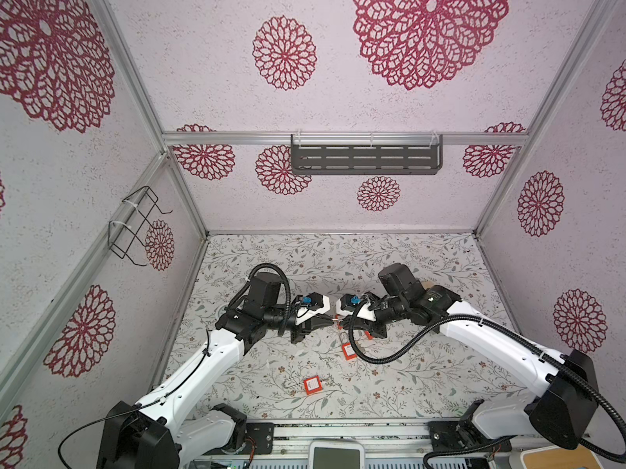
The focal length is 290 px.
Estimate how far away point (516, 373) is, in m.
0.467
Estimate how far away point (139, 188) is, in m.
0.828
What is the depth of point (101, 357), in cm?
71.9
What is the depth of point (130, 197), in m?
0.804
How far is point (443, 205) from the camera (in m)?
1.189
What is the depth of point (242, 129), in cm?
93.6
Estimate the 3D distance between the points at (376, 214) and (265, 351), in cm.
70.2
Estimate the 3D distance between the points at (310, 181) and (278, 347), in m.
0.605
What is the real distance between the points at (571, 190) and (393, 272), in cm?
62.9
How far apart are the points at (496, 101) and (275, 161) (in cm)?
72.2
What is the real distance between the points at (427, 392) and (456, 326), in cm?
41.5
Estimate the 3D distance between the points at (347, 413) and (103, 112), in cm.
99.9
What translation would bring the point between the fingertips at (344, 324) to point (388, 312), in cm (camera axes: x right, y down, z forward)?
9.2, -4.9, -9.8
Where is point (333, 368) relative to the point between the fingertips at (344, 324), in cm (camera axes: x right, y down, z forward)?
-2.7, 16.3, 13.3
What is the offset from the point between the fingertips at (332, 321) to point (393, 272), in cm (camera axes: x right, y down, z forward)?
12.4, -12.7, -12.9
